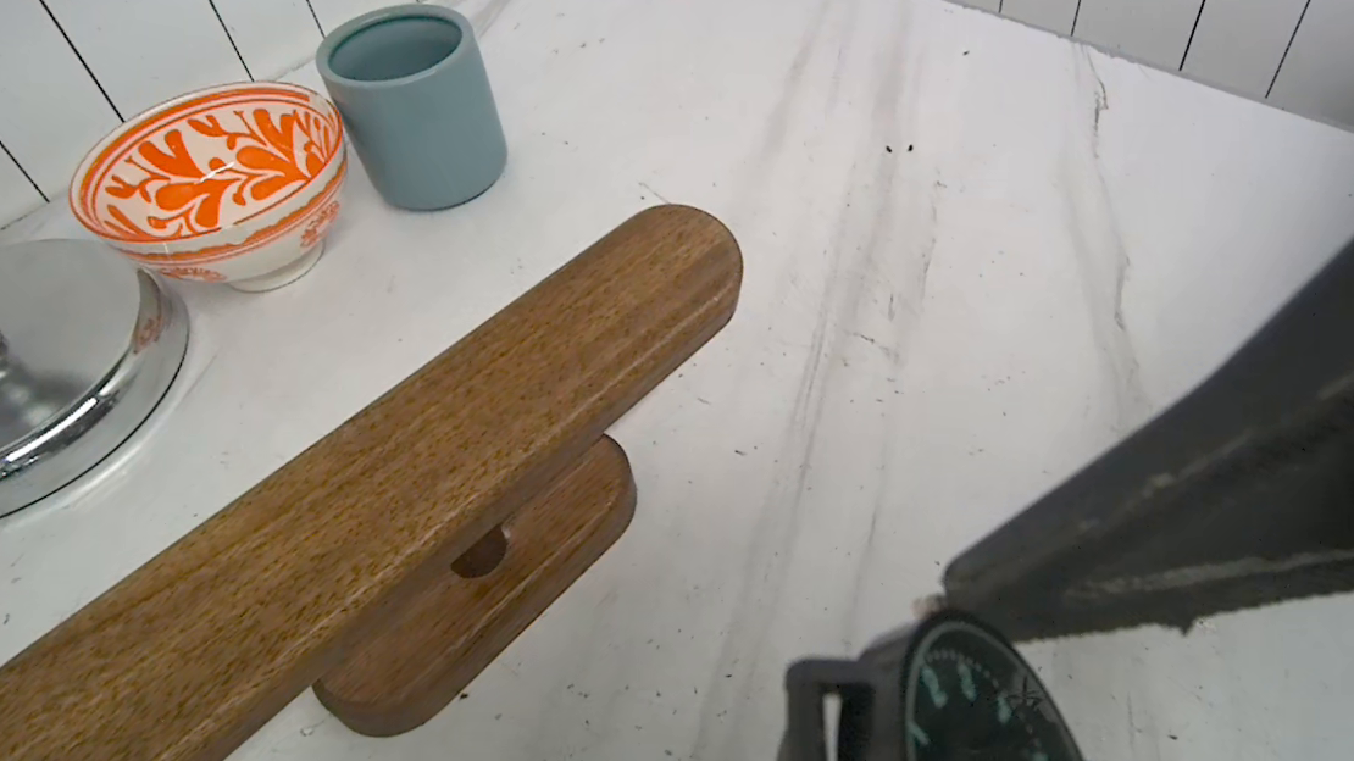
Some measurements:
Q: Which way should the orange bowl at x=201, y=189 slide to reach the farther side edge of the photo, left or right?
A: right
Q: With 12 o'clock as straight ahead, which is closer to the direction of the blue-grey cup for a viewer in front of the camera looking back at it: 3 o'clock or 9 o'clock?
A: 3 o'clock
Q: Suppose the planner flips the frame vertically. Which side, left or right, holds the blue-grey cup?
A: left
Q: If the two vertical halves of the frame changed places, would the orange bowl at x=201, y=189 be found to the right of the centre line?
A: yes
